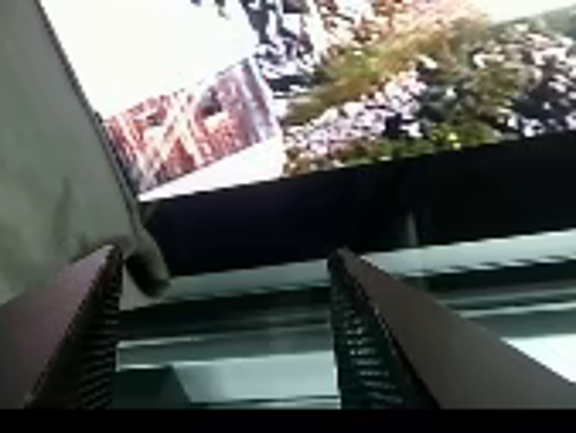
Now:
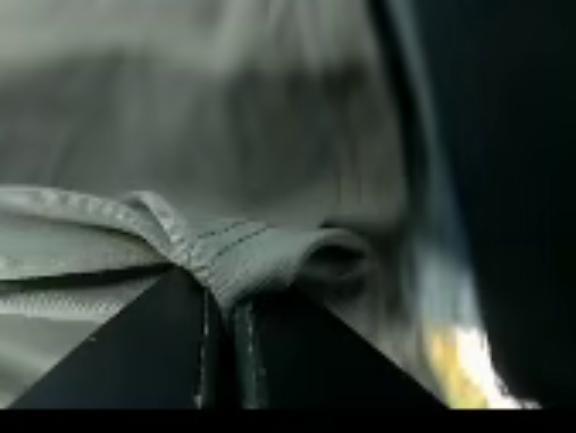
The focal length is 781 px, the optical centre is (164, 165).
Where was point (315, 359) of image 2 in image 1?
on the gripper
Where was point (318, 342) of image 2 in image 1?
on the gripper
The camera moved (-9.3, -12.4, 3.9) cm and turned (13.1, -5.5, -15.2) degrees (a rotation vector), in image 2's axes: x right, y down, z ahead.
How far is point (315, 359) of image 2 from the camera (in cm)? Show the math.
Same point in image 1: it moves with the camera, so can't triangulate
Depth: about 11.6 cm
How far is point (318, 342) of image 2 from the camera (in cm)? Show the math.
Same point in image 1: it moves with the camera, so can't triangulate
Depth: about 12.2 cm
